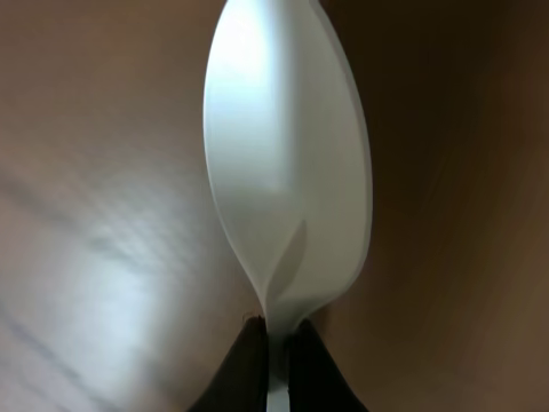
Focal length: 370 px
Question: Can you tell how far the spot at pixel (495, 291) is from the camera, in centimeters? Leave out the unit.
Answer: 20.3

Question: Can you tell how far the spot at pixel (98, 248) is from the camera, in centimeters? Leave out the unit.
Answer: 17.5

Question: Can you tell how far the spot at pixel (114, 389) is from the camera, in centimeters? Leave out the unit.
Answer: 19.3

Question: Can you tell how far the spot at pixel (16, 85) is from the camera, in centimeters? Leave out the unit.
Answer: 15.6

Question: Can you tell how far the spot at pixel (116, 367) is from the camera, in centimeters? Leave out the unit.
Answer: 19.0

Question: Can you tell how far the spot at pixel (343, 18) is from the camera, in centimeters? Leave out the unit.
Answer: 16.4

